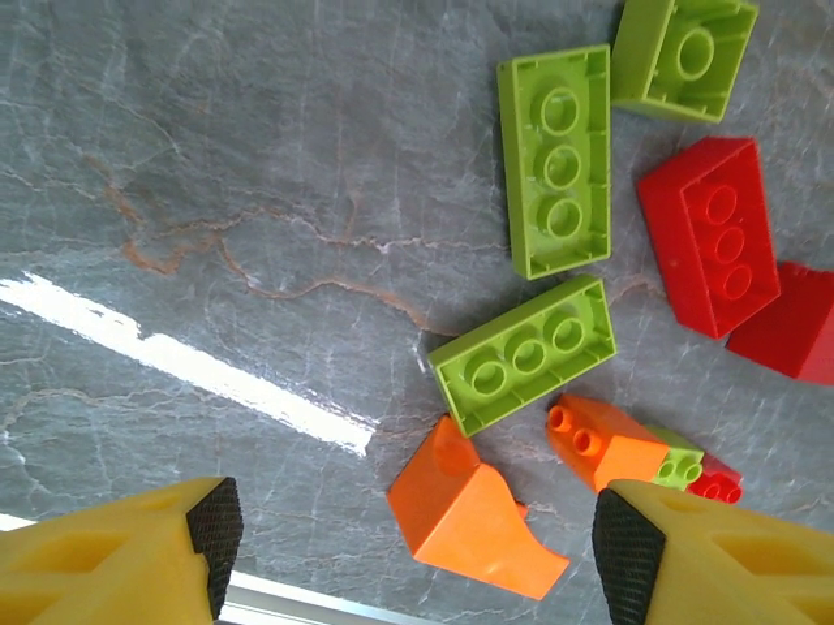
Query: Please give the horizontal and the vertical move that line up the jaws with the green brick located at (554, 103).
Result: 40mm to the right, 62mm up.
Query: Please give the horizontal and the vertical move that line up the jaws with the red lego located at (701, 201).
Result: 92mm to the right, 33mm up.
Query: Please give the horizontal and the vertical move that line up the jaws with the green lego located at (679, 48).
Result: 73mm to the right, 77mm up.
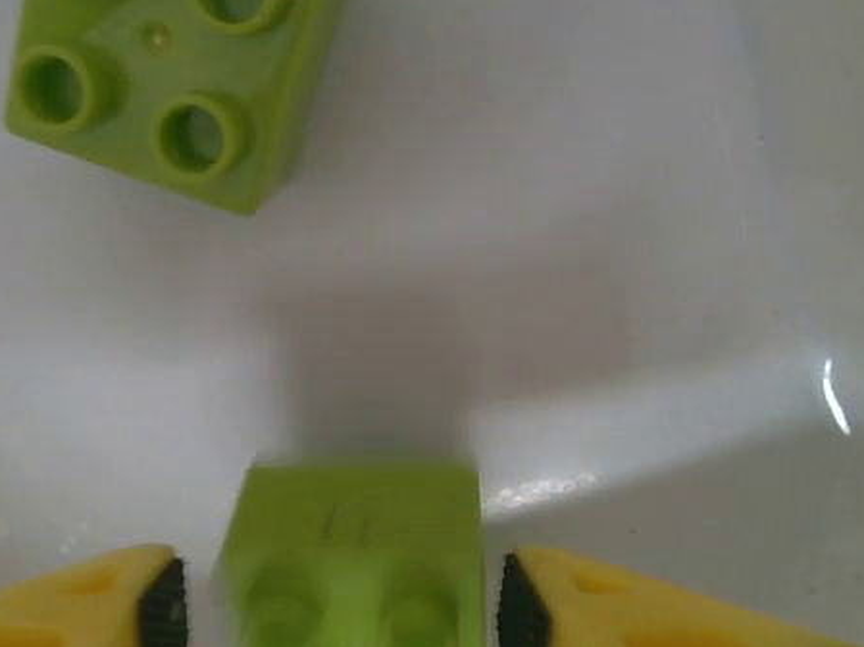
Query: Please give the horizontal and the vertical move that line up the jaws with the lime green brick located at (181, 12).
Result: 17mm to the left, 65mm up.
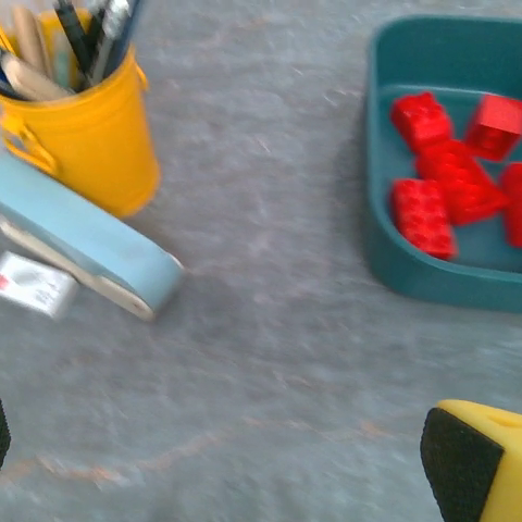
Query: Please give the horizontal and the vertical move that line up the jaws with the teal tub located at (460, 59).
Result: 211mm to the right, 70mm up.
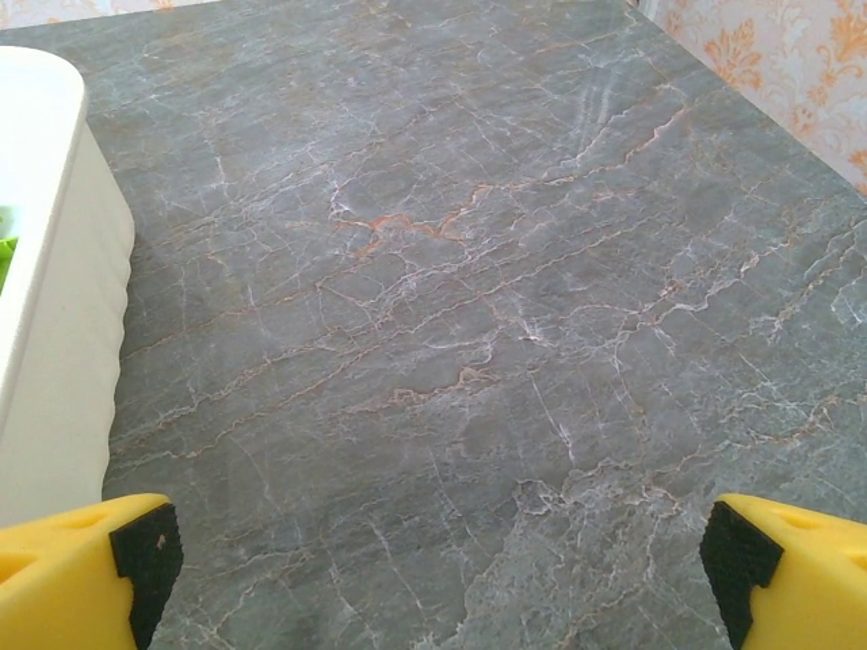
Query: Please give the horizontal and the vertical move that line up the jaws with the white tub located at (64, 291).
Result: 99mm to the left, 19mm up.
